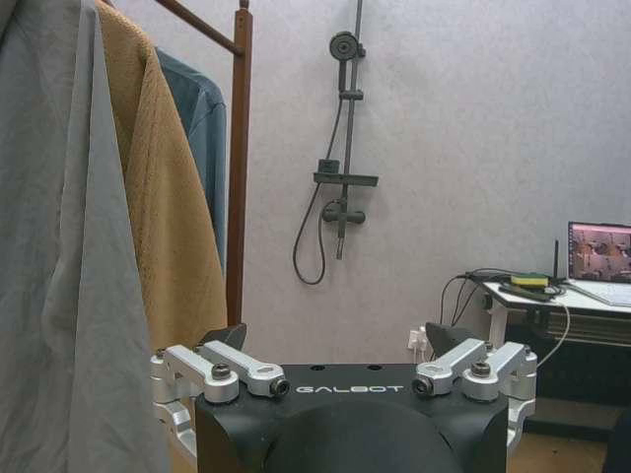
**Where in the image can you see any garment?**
(202, 123)

